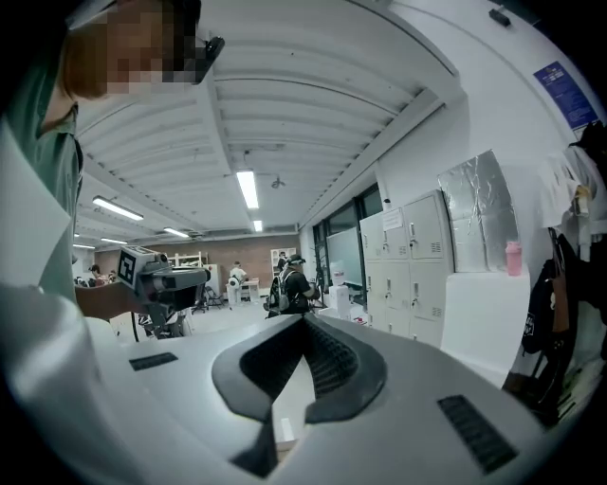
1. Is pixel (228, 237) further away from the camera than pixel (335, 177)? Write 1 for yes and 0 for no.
1
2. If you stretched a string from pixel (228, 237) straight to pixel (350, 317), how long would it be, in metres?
4.50 m.
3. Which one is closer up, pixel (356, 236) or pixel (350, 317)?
Pixel (350, 317).
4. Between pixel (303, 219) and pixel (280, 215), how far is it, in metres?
0.82 m.
